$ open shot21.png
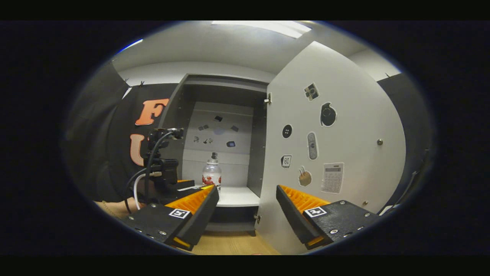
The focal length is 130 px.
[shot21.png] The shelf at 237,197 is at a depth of 18.3 inches.
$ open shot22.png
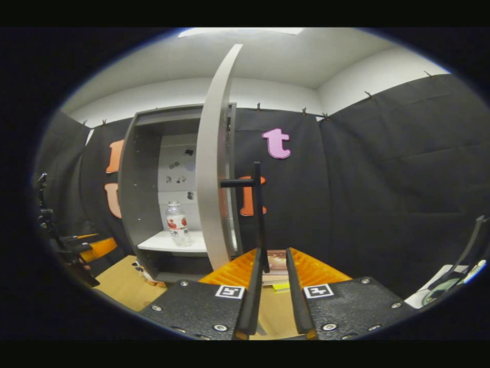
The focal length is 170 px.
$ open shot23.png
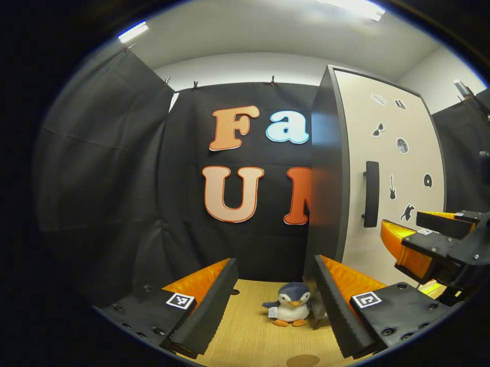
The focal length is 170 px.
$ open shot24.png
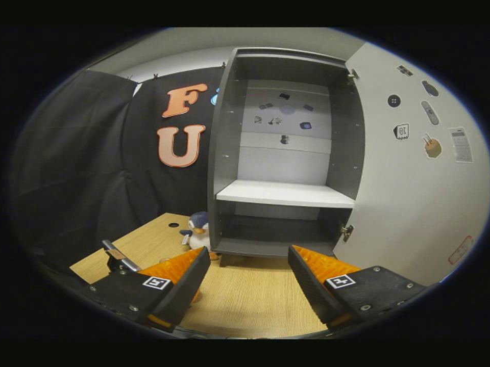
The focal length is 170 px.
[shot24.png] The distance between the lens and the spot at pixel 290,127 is 24.5 inches.
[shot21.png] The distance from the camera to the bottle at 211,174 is 12.8 inches.
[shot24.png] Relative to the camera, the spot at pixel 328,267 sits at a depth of 3.5 inches.
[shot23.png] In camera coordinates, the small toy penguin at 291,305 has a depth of 13.3 inches.
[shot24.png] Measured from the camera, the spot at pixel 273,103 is 24.2 inches away.
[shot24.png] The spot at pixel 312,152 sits 24.5 inches from the camera.
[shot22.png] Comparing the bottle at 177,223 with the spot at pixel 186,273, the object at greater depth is the spot at pixel 186,273.
